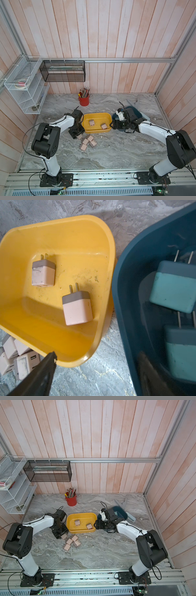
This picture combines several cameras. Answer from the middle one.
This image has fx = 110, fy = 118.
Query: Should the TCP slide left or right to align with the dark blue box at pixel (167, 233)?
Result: For the dark blue box at pixel (167, 233), it's right.
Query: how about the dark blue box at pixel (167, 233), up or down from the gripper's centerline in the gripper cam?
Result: Go up to aim at the dark blue box at pixel (167, 233).
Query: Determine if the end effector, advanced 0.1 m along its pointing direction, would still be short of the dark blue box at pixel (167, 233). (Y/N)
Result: N
